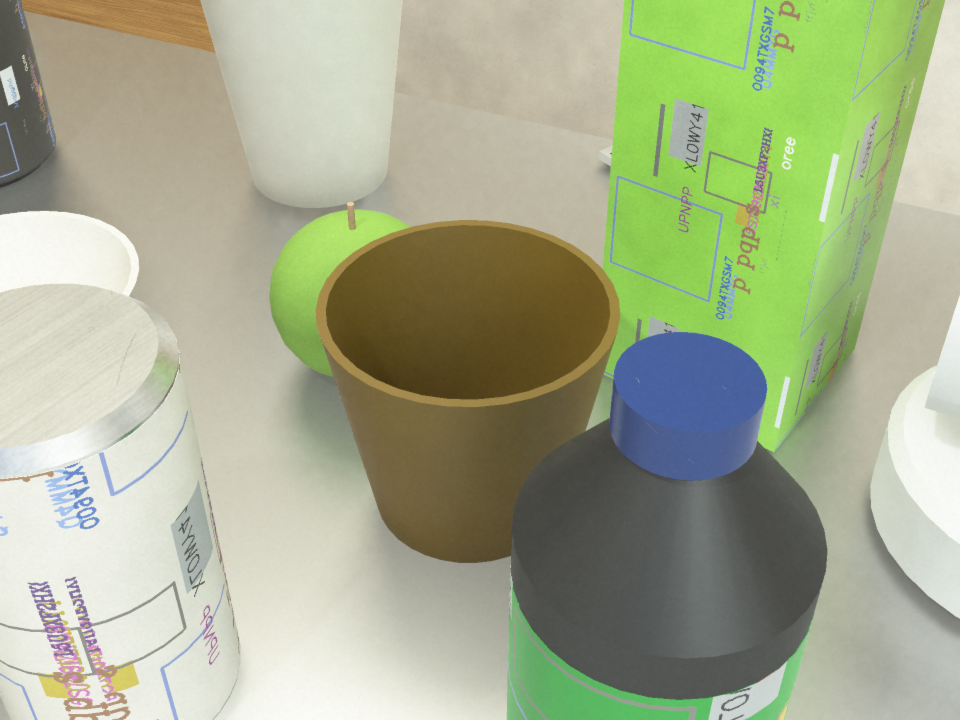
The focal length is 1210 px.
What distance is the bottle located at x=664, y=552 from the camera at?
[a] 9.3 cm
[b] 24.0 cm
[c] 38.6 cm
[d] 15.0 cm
[b] 24.0 cm
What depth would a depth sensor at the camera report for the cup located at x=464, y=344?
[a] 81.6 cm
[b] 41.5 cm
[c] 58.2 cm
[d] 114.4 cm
[b] 41.5 cm
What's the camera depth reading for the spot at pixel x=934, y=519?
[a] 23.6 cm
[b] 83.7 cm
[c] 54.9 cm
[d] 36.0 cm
[d] 36.0 cm
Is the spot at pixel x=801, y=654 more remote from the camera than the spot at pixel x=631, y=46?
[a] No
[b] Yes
[a] No
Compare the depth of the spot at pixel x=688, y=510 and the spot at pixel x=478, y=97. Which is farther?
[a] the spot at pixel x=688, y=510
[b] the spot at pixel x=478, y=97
[b] the spot at pixel x=478, y=97
